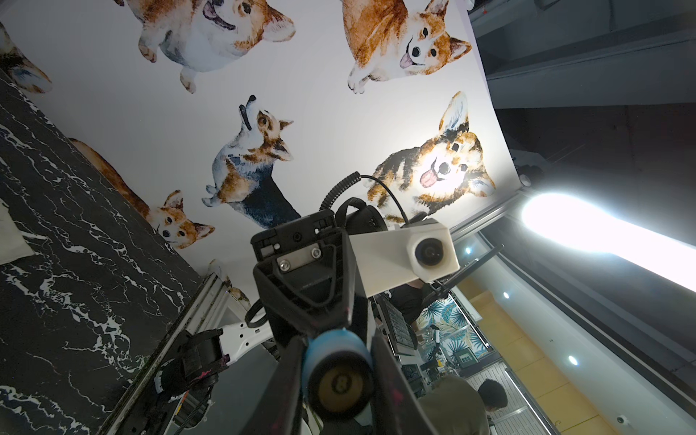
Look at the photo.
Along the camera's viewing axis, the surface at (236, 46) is 0.558 m out.
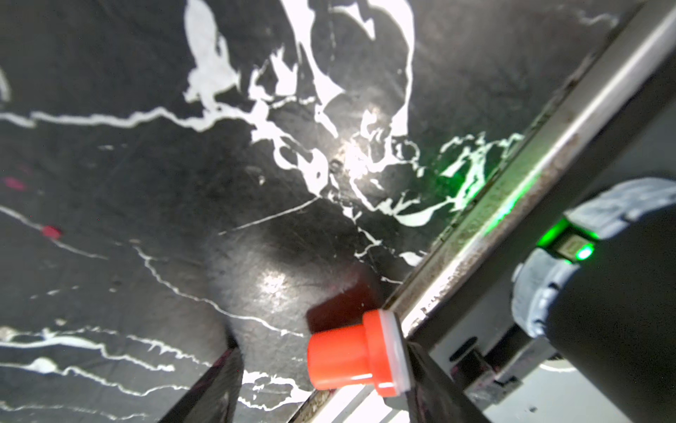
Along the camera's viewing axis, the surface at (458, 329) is 0.088 m out.
